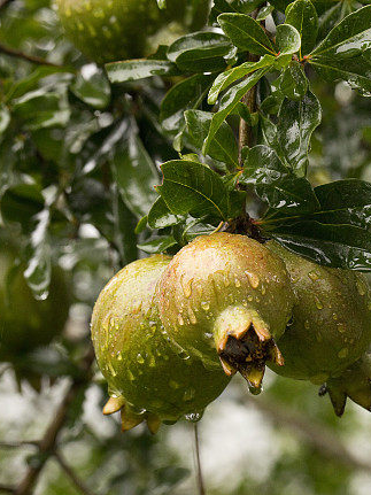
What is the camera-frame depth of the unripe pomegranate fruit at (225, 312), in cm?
162.7
